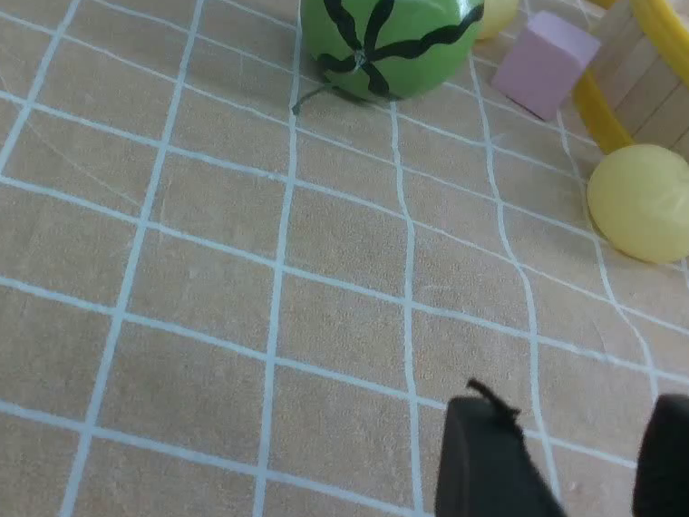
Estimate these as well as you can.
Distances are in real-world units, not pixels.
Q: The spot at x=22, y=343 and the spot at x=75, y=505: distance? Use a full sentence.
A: As the crow flies, the spot at x=22, y=343 to the spot at x=75, y=505 is 4.7cm.
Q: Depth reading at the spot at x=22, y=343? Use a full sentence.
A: The z-distance from the camera to the spot at x=22, y=343 is 20.9cm.
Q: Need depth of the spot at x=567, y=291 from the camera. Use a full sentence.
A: The z-distance from the camera to the spot at x=567, y=291 is 33.3cm.
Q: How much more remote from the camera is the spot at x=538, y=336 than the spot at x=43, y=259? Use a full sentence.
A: The front-to-back separation from the spot at x=43, y=259 back to the spot at x=538, y=336 is 7.6cm.
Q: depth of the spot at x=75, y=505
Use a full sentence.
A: The distance between the camera and the spot at x=75, y=505 comes out to 18.9cm.
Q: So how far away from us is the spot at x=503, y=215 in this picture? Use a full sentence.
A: Relative to the camera, the spot at x=503, y=215 sits at a depth of 34.9cm.
